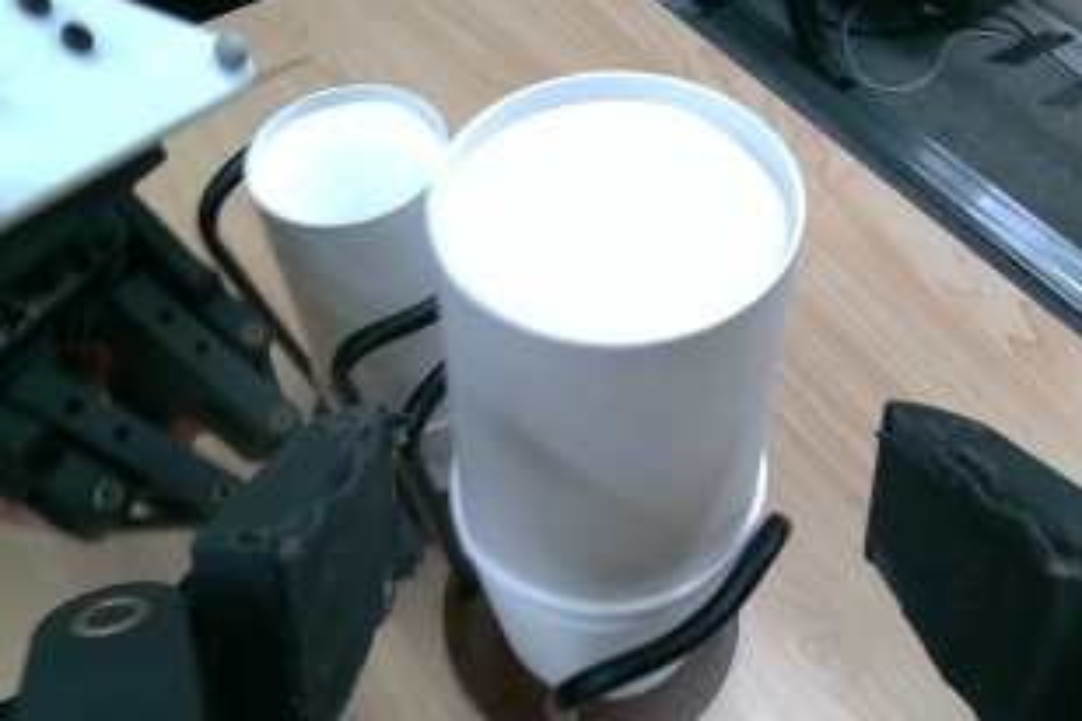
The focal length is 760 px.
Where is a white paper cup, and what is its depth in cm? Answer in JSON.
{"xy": [618, 197], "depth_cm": 13.4}
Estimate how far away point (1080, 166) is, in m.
1.268
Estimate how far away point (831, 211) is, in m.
0.384
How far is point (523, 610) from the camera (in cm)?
18.6
